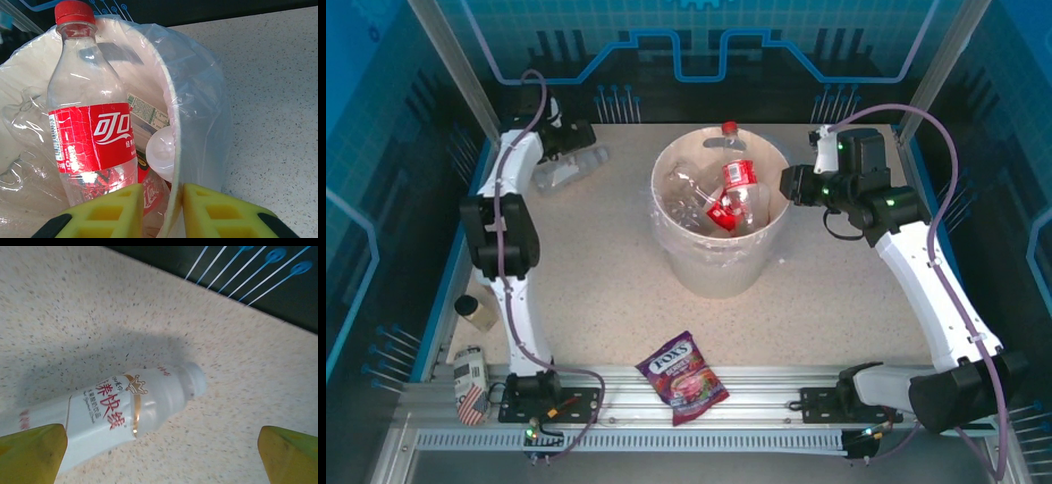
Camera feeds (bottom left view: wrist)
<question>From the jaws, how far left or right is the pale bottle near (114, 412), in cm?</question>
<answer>3.9 cm left</answer>
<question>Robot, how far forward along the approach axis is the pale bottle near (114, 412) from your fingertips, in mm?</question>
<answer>about 56 mm</answer>
